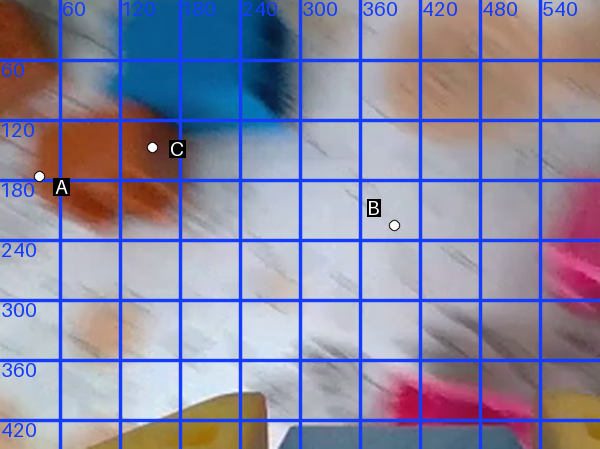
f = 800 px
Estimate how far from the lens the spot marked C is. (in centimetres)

20.9

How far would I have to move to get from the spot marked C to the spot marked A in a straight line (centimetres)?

2.9

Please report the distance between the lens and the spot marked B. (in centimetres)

20.9

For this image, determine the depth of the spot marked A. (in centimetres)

20.9

